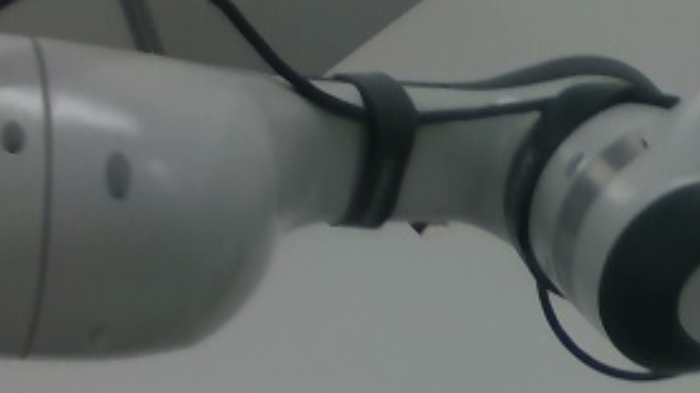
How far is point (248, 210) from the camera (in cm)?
51.9
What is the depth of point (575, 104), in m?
0.668
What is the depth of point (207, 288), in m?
0.514
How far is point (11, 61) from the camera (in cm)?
48.9
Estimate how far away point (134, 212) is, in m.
0.487
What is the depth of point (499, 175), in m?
0.680
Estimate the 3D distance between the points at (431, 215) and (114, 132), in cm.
21.2
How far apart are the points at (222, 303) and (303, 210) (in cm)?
11.0
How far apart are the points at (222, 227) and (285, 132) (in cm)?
7.4
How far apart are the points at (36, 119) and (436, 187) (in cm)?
22.1
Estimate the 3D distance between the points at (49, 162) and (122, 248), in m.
0.035
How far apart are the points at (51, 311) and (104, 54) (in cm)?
8.9
